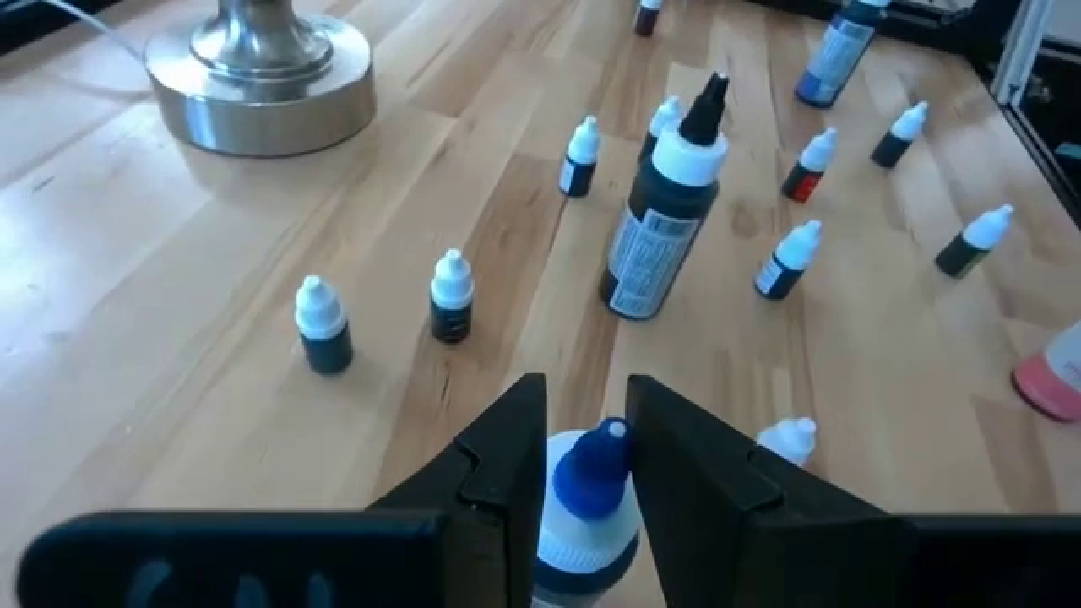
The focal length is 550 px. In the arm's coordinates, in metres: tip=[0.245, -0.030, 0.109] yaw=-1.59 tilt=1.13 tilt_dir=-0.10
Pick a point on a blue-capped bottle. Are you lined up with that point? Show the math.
Blue-capped bottle: at (586, 494)
Where the gripper would land if it went straight down: (580, 436)
Error right in the image: about -0.001 m
Error up in the image: about -0.015 m
Image right, in the arm's axes = (cos(yaw), sin(yaw)) = (cos(-1.59), sin(-1.59)) = (-0.019, -1.000)
Image up, in the arm's axes = (-sin(yaw), cos(yaw)) = (1.000, -0.019)
Move = error right * image right + error up * image up = -0.001 * (-0.019, -1.000) + (-0.015) * (1.000, -0.019) = (-0.015, 0.001) m
New position = tip + move = (0.245, -0.030) + (-0.015, 0.001) = (0.230, -0.029) m
Distance to move = sqrt((-0.015)^2 + 0.001^2) = 0.015 m
Lined up (within 0.02 m)? 0.015 < 0.02, so yes
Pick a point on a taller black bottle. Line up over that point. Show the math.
Taller black bottle: at (669, 211)
Where the gripper would land if it went straight down: (580, 436)
Error right in the image: about 0.048 m
Error up in the image: about 0.126 m
Image right, in the arm's axes = (cos(yaw), sin(yaw)) = (cos(-1.59), sin(-1.59)) = (-0.019, -1.000)
Image up, in the arm's axes = (-sin(yaw), cos(yaw)) = (1.000, -0.019)
Move = error right * image right + error up * image up = 0.048 * (-0.019, -1.000) + 0.126 * (1.000, -0.019) = (0.125, -0.050) m
New position = tip + move = (0.245, -0.030) + (0.125, -0.050) = (0.370, -0.080) m
Distance to move = sqrt(0.125^2 + (-0.050)^2) = 0.135 m
Lined up before moving (within 0.02 m)? 0.135 >= 0.02, so no
